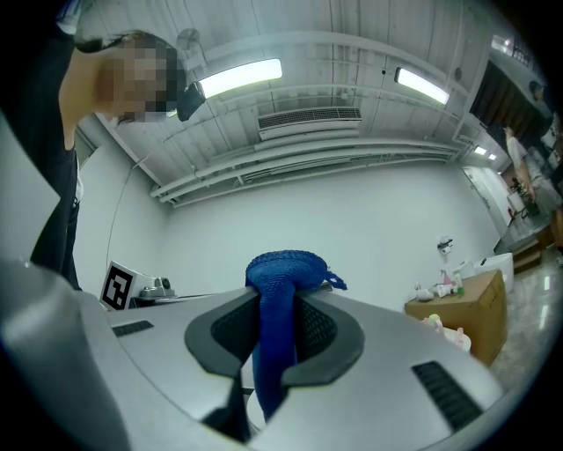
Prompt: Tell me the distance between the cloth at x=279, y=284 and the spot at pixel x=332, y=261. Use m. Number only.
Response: 1.4

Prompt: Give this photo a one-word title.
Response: Grasp

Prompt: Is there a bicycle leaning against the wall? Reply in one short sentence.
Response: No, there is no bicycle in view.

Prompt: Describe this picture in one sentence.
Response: A gripper with dark jaws holds a piece of blue fabric over a pale surface in a white-walled room with bright ceiling lights, while a person with a blurred face leans in at the left.

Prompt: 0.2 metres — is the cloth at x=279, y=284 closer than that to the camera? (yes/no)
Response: yes

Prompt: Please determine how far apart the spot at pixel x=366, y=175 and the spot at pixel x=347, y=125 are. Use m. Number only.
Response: 0.8

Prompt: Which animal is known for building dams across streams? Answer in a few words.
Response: The beaver

